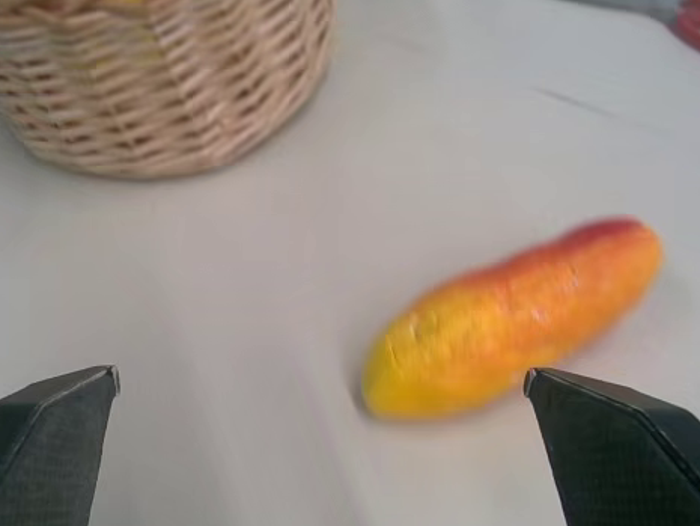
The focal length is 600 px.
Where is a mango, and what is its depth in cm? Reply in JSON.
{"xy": [514, 317], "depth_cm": 20.6}
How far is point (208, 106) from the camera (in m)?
0.284
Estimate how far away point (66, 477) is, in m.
0.080
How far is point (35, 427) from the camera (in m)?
0.072
